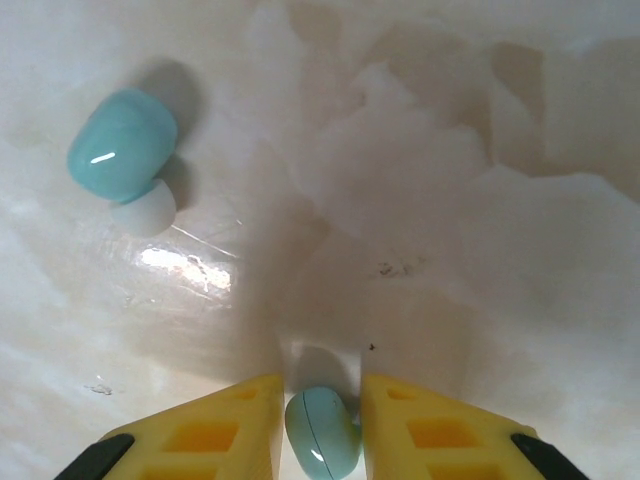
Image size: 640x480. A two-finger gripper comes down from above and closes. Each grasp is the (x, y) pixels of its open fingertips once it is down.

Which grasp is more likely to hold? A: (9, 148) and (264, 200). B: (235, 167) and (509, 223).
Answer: A

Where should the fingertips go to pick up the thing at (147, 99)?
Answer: [[26, 136], [247, 181]]

